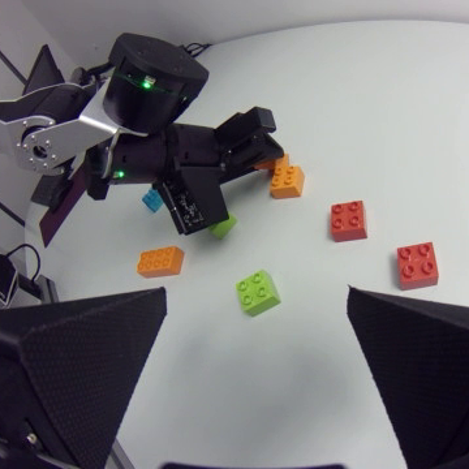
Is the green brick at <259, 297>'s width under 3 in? yes
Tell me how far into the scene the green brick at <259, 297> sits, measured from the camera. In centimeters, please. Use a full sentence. The green brick at <259, 297> has a depth from the camera of 25.9 cm.
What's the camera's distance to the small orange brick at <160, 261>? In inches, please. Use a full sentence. The depth of the small orange brick at <160, 261> is 13.9 in.
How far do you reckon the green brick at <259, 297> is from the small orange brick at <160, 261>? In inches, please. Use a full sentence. The green brick at <259, 297> and the small orange brick at <160, 261> sit about 6.1 in from each other.
